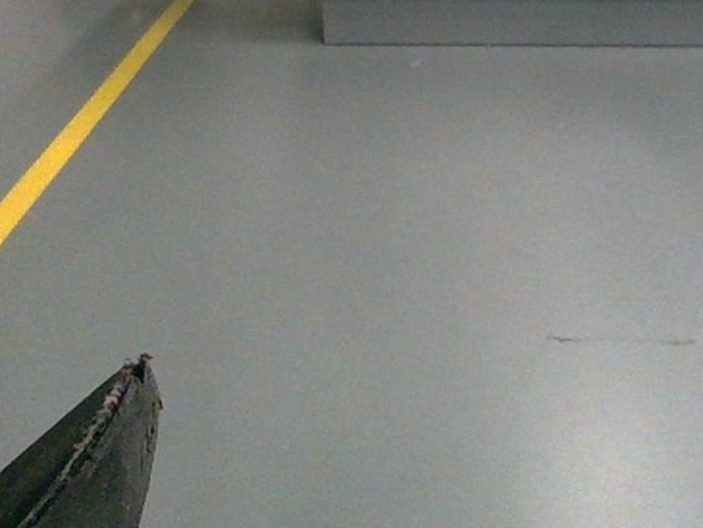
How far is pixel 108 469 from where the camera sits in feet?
0.290

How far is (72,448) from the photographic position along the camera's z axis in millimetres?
84

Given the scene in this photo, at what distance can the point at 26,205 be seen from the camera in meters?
1.275

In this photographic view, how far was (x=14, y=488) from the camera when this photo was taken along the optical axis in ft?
0.262
